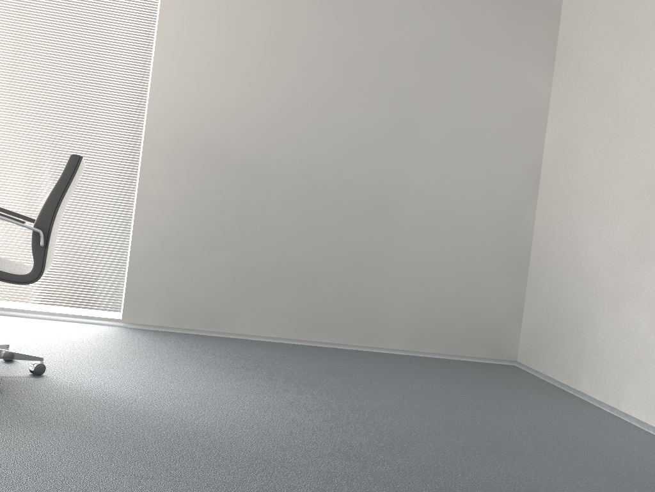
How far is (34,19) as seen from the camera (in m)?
4.08

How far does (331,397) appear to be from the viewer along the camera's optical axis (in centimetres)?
294

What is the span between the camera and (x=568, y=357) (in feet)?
12.8

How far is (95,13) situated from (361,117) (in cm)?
209

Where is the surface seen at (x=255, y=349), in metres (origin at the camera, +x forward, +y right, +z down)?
(3.92, -0.50, 0.71)

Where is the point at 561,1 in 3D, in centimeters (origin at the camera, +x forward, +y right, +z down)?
(457, 189, -197)

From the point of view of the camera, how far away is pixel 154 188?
13.6 feet

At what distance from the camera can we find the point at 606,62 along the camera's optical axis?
3886 millimetres

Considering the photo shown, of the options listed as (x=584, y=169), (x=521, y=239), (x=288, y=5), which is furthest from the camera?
(x=521, y=239)

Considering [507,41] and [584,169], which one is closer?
[584,169]

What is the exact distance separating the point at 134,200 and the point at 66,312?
955 millimetres

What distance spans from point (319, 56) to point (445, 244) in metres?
1.74

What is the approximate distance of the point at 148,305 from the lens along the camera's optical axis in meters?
4.17

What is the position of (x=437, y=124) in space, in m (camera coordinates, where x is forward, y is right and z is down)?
(4.45, 0.87, -0.95)

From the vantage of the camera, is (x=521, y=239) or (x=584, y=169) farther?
(x=521, y=239)

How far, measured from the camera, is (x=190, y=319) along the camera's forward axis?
4219 mm

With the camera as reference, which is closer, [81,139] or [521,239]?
[81,139]

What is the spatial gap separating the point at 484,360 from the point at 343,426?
235 cm

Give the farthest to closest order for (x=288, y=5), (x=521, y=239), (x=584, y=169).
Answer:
(x=521, y=239), (x=288, y=5), (x=584, y=169)

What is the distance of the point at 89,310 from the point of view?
425 centimetres

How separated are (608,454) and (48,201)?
2.74 metres

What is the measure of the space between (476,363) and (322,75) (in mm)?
2520

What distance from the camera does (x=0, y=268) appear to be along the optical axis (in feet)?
8.10
